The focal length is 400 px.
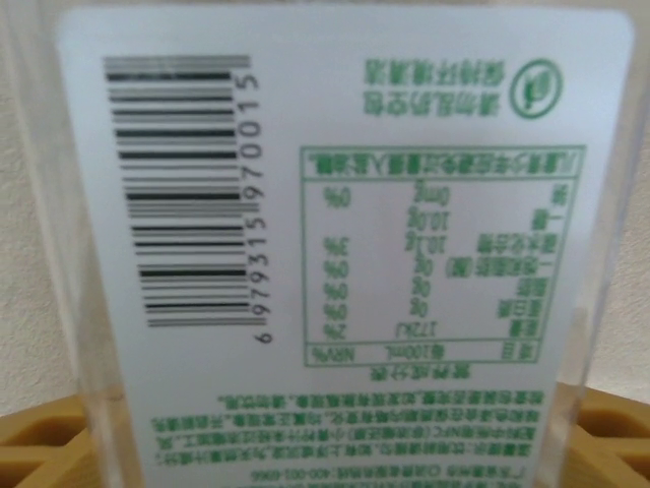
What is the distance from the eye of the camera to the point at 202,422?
52 millimetres

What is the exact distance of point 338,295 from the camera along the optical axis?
49 millimetres

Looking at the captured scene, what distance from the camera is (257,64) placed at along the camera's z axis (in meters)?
0.041

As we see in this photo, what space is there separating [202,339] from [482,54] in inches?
1.81

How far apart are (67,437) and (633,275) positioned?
12.3 centimetres

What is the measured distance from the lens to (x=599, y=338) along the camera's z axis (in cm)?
9.5

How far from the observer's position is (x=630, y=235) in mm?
87

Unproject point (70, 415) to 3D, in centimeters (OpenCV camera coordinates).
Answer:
(-4.6, 3.2, 7.2)

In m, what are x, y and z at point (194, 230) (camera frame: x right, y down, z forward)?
(-0.015, -0.001, 0.046)

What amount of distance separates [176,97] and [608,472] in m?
0.073

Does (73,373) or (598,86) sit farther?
(73,373)

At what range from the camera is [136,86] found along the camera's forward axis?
4.1 cm

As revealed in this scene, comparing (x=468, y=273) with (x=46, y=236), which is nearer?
(x=468, y=273)

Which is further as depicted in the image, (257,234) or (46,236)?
(46,236)

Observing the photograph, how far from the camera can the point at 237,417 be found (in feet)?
0.171

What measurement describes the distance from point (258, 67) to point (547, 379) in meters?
0.054

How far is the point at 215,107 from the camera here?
0.043 m
